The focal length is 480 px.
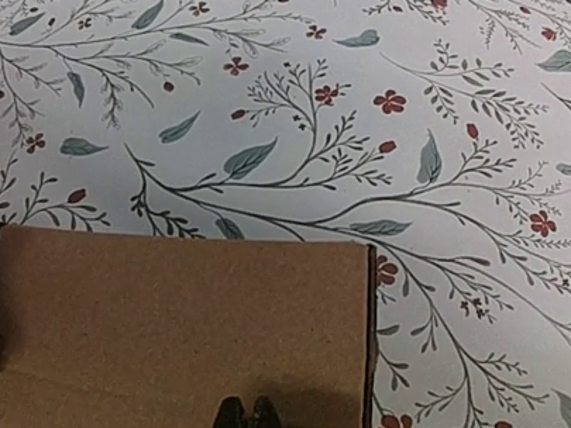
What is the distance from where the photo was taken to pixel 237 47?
0.281m

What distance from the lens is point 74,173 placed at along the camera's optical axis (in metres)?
0.253

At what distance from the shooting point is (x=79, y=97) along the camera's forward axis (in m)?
0.277

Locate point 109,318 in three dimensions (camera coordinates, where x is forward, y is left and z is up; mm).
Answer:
(113, 44, -27)

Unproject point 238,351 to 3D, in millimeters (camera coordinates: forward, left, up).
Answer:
(108, 10, -32)

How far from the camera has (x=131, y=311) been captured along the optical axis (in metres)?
0.114

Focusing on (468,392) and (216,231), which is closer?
(468,392)

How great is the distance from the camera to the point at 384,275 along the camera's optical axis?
0.218 meters

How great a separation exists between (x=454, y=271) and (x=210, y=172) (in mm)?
131

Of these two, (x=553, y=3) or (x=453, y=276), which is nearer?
(x=453, y=276)

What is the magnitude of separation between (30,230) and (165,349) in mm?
56

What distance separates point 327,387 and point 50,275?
7.8cm

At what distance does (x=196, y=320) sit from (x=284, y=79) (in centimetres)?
18.8

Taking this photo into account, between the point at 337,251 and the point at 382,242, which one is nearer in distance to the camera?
the point at 337,251

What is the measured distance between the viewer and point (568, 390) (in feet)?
0.613

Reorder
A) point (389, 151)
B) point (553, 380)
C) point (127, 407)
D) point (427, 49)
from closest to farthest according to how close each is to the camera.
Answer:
point (127, 407) < point (553, 380) < point (389, 151) < point (427, 49)

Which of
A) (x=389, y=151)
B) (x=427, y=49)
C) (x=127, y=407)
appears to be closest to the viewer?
(x=127, y=407)

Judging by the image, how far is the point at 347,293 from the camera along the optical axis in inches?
4.43

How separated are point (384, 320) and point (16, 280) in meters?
0.152

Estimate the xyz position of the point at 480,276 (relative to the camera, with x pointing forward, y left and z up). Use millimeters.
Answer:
(213, -91, -30)

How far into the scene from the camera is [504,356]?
197 millimetres

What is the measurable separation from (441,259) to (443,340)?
0.038 metres

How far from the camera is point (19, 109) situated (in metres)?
0.278
